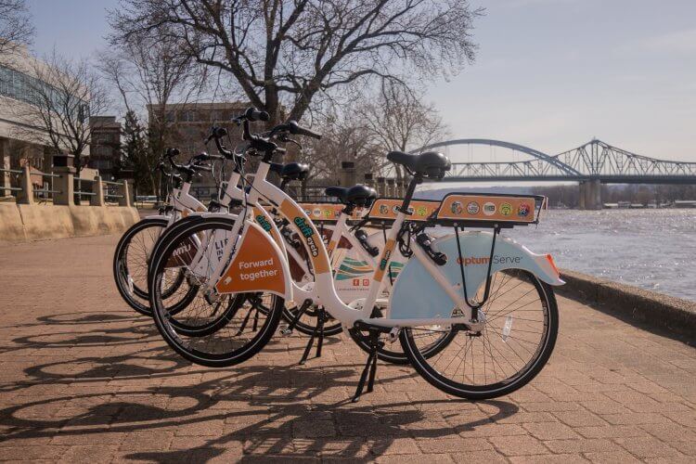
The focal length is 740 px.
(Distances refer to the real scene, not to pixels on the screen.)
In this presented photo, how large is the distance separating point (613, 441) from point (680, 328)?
9.83 feet

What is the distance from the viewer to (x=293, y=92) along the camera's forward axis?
778 inches

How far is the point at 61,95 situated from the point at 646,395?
56.8m

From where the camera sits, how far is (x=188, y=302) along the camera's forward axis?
4680mm

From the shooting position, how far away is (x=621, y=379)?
4.33m

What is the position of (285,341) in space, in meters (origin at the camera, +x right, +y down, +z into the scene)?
(-0.47, 0.82, 5.48)

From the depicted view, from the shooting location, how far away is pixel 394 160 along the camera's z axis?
3.83 meters

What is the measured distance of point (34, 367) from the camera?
4418 mm

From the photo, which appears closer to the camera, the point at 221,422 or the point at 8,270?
the point at 221,422

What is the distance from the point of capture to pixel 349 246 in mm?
4926

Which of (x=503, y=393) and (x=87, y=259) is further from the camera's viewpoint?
(x=87, y=259)

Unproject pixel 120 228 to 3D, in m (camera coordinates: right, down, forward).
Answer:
(-6.98, -0.10, 22.56)

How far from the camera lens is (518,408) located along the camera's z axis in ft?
12.1

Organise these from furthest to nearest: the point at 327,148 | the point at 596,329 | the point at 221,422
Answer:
1. the point at 327,148
2. the point at 596,329
3. the point at 221,422

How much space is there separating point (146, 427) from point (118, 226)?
65.7ft

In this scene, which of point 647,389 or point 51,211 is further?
point 51,211

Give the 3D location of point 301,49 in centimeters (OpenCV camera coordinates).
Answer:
(-124, -484, 1955)

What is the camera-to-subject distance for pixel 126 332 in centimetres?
568

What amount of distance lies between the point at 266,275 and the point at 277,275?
59 mm

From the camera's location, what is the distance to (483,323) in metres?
3.79

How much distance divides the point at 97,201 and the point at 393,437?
65.6 feet

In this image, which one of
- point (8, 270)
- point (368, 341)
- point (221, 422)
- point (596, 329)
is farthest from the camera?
point (8, 270)

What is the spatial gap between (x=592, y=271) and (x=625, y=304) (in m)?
9.47
